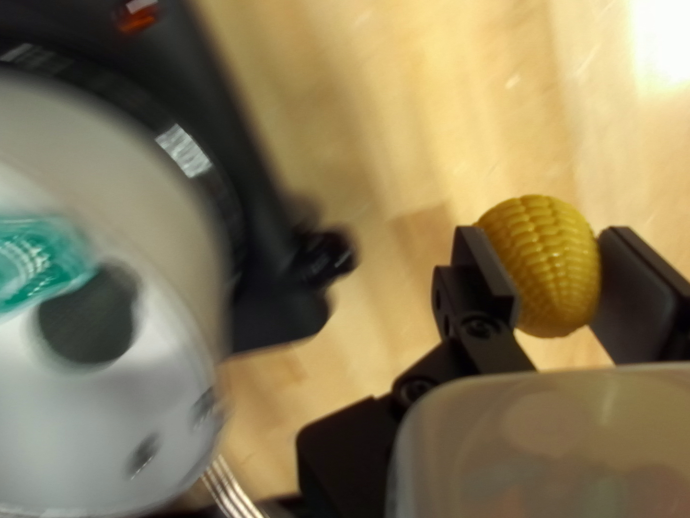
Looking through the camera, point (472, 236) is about 14 cm away.
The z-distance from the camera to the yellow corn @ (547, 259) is 14 cm.
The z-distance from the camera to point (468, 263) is 14 cm.
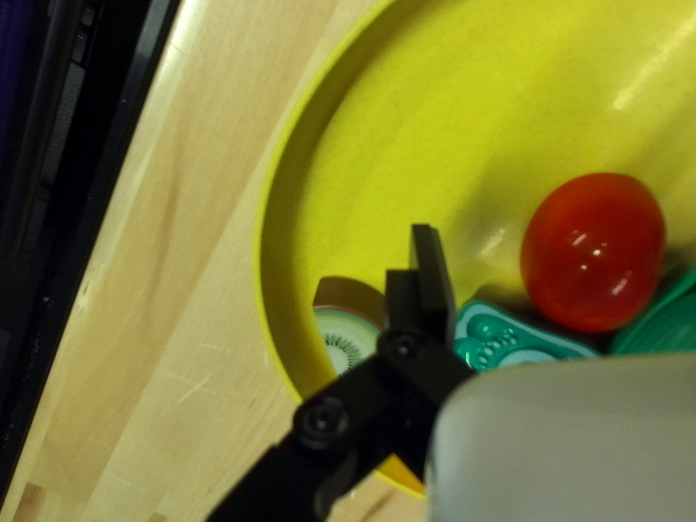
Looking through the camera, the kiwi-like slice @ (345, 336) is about 19 cm away.
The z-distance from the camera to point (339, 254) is 20 cm.
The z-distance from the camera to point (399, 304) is 12 cm.
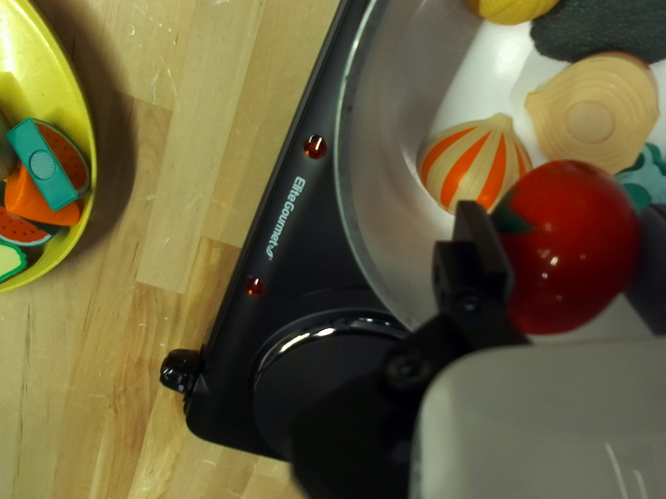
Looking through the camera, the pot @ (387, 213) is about 19 cm away.
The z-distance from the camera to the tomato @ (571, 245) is 14 cm.
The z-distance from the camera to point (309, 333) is 30 cm.
